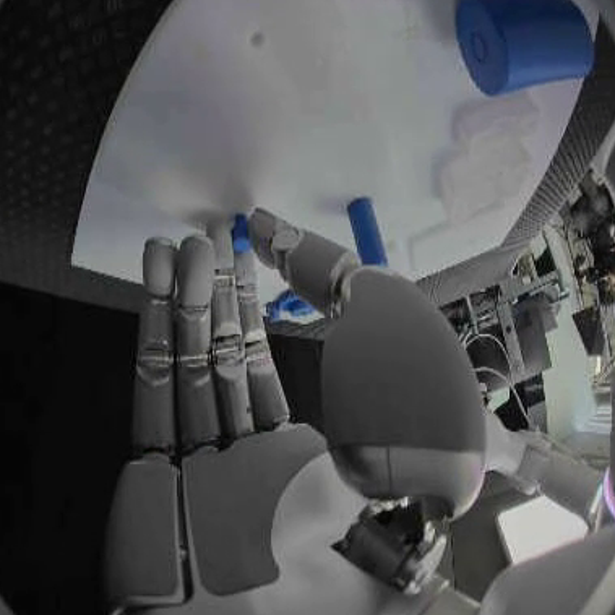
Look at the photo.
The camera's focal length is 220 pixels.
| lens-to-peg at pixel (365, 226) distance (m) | 0.126 |
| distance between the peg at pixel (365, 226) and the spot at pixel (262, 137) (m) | 0.072 |
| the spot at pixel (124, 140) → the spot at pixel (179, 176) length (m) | 0.032 |
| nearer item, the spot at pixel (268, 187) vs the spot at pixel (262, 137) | spot at pixel (262, 137) |
